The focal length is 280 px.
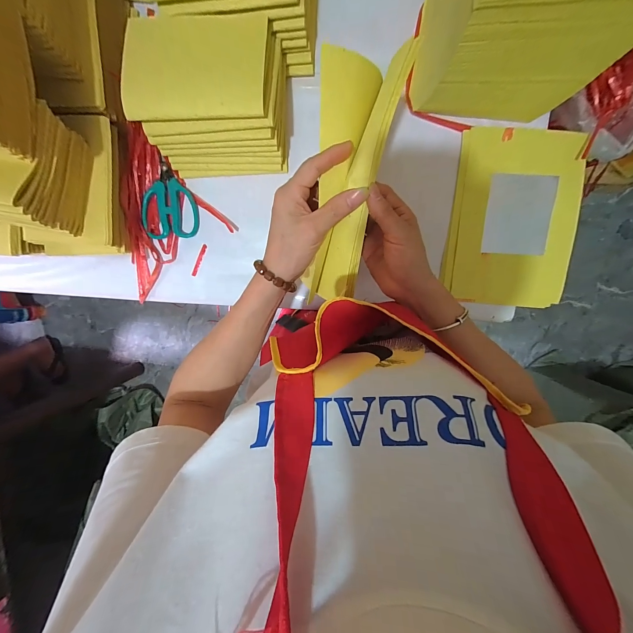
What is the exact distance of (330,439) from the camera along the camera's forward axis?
0.172 meters

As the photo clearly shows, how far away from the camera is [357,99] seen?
25.8 centimetres

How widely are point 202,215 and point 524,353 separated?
149.1cm

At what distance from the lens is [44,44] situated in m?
0.293

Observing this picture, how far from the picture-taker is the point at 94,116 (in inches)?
13.77

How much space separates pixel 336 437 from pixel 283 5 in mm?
434

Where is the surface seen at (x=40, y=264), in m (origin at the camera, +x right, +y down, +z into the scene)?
(-0.464, -0.088, 0.473)

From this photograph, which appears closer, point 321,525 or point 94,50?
point 321,525

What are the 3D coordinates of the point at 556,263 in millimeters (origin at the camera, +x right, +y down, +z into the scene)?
(342, -76, 399)

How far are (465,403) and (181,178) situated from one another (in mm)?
462

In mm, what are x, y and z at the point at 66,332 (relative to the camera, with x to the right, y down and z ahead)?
(-1299, 83, 1463)

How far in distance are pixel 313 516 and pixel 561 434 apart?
20.3 centimetres

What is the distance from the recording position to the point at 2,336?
1.524 m

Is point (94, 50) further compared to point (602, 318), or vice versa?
point (602, 318)

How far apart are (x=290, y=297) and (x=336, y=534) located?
282 mm

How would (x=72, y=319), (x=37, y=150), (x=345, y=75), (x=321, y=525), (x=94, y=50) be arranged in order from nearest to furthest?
(x=321, y=525)
(x=345, y=75)
(x=37, y=150)
(x=94, y=50)
(x=72, y=319)

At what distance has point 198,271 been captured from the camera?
440 mm

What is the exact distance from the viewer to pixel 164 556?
150 mm

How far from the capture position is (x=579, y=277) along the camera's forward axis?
4.246 feet

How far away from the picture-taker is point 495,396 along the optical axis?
0.186 meters

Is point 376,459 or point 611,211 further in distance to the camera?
point 611,211

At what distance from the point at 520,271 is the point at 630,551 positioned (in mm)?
347

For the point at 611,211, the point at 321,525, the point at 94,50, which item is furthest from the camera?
the point at 611,211
